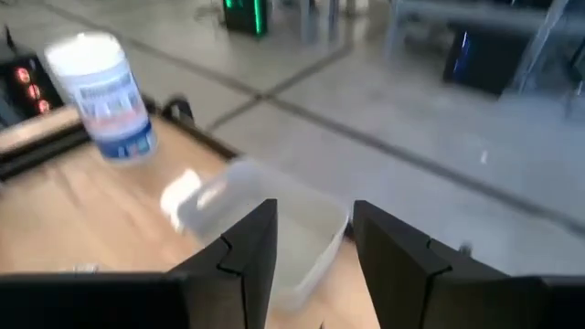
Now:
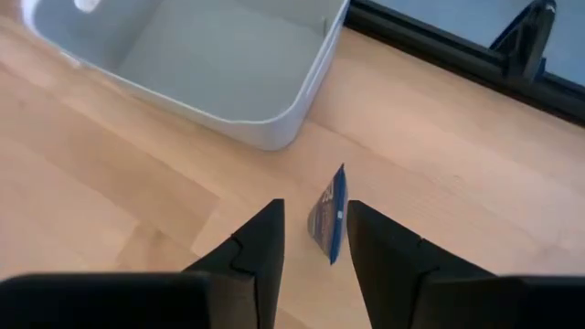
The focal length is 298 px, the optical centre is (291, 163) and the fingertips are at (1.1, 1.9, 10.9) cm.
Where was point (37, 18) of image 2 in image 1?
[179, 212]
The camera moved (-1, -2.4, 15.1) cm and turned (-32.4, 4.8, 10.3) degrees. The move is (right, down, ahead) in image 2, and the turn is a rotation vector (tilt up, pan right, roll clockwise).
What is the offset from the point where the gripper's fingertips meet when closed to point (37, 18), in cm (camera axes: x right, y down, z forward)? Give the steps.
In image 1: (179, 212)
Lens distortion: small
Without the rotation = (179, 212) rotated by (32.4, -4.8, -10.3) degrees = (138, 60)
Disparity in x = 138 − 37 = 101 px
Pixels from centre = 138 − 291 = -153 px
Depth = (focal length × move right − pixels from centre × move ahead) ÷ disparity = (298 × (-1) − (-153) × 15.1) ÷ 101 = (-298 − (-2310.3)) ÷ 101 = 2012.3 ÷ 101 = 19.9 cm
Right of the camera ≈ -17.2 cm
Down from the camera ≈ -9.8 cm
From the fingertips = (right, down, depth) − fingertips = (-17.2, -9.8, 19.9) − (1.1, 1.9, 10.9) = (-18.3, -11.7, 9.0) cm
Is that point where the fingertips would close? no
